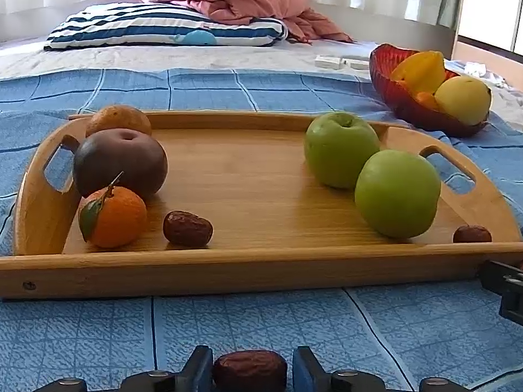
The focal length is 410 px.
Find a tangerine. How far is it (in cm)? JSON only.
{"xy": [115, 215], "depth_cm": 21.7}
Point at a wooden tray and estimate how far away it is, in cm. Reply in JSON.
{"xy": [257, 273], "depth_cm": 21.1}
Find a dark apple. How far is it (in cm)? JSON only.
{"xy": [121, 161], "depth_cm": 24.3}
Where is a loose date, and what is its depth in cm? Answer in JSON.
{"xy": [250, 372], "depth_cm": 15.2}
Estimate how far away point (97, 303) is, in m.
0.201
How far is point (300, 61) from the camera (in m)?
0.893
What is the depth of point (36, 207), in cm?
22.3
